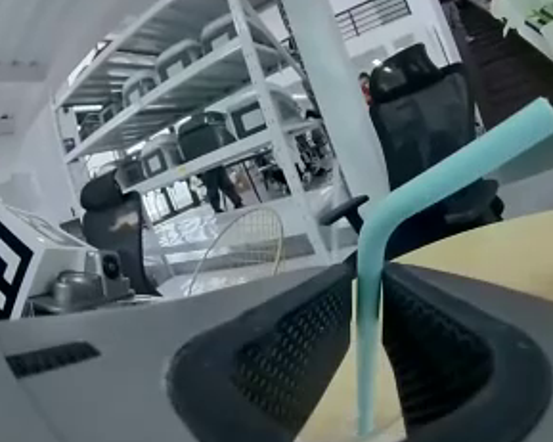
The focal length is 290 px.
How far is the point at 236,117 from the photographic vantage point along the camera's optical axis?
1.418 metres

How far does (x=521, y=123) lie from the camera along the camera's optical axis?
5.5cm

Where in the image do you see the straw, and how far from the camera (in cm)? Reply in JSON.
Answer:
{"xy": [437, 176], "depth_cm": 7.9}

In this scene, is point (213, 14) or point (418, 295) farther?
point (213, 14)

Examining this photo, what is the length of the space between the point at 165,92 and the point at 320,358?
1.615 metres

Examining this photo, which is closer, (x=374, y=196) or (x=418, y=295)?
(x=418, y=295)

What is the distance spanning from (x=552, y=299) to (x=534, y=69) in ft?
14.191

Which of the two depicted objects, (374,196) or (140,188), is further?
(140,188)

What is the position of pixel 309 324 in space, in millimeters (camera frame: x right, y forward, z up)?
(9, 98, -34)

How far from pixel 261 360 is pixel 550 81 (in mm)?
4390

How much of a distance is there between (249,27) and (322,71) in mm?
488

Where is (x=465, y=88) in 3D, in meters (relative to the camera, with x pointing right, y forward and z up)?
(0.645, 0.776, 0.428)

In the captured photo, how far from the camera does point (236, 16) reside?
3.524 ft

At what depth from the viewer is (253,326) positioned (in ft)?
0.289

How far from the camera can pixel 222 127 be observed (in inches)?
62.02

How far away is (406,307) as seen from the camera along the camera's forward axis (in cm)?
9.5

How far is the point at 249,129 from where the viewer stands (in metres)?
1.407

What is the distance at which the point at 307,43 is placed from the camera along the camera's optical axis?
55.87 inches
